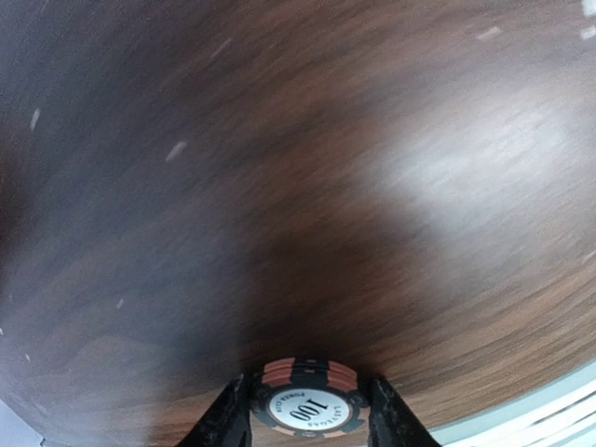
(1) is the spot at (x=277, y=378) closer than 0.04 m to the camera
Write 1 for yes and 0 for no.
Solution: 0
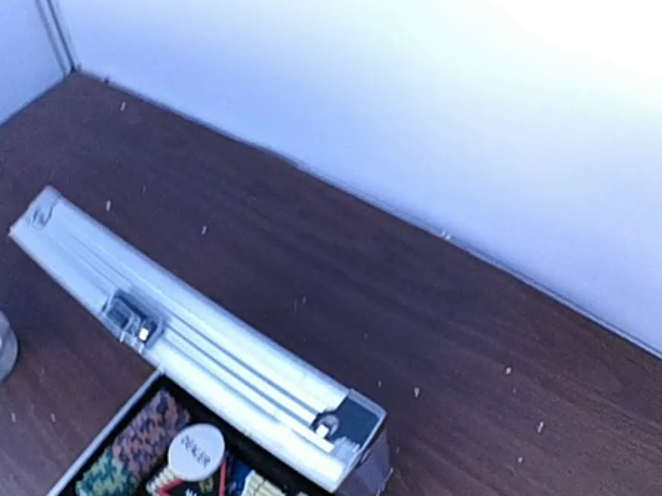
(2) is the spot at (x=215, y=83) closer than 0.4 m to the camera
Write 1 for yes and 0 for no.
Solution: 0
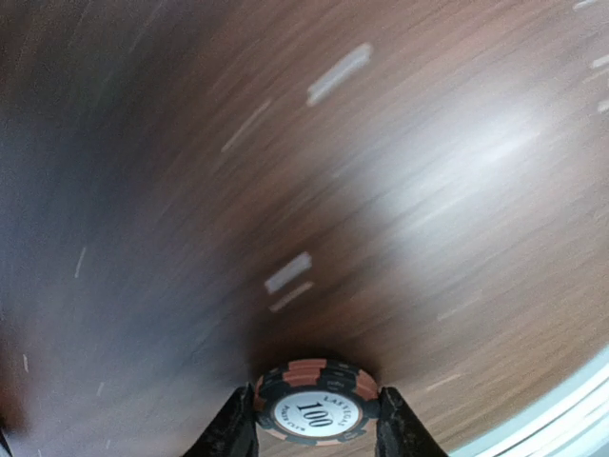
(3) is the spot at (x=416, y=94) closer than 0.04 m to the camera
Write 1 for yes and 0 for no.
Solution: 0
